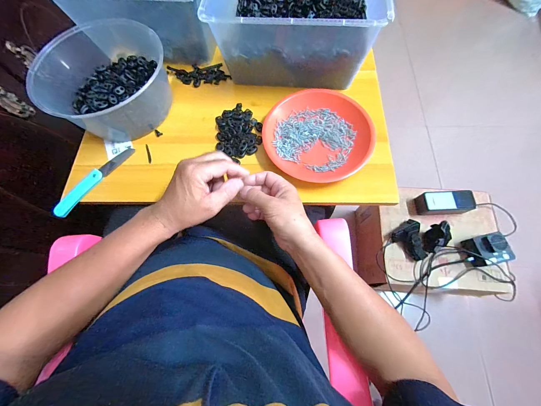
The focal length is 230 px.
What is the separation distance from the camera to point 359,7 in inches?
18.36

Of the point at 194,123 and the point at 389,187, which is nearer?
the point at 389,187

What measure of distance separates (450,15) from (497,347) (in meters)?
1.794

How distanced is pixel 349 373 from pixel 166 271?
11.03 inches

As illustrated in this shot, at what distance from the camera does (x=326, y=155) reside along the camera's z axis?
1.394ft

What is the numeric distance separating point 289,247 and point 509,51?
82.74 inches

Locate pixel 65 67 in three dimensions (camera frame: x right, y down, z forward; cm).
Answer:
(-39.8, -26.4, 45.3)

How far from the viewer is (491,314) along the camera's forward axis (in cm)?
74.3

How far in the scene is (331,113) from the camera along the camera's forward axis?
1.496ft

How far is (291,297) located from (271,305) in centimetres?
8.4

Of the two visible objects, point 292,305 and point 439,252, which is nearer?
point 292,305

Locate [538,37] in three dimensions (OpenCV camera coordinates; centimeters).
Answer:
(153.4, -94.9, 133.6)

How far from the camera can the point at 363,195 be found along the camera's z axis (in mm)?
425

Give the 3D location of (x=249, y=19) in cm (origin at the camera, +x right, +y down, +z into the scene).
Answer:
(-3.2, -28.3, 35.9)

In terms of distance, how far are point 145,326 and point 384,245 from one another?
1.899ft

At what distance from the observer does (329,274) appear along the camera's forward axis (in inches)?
12.18

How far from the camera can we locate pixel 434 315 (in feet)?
2.693

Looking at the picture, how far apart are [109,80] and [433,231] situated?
817mm

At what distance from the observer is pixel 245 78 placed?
48.2cm

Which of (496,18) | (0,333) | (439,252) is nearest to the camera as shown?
(0,333)

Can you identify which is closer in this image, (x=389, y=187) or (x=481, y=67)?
(x=389, y=187)

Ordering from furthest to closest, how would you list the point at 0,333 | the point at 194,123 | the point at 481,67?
1. the point at 481,67
2. the point at 194,123
3. the point at 0,333

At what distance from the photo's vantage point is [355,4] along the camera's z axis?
1.547 feet
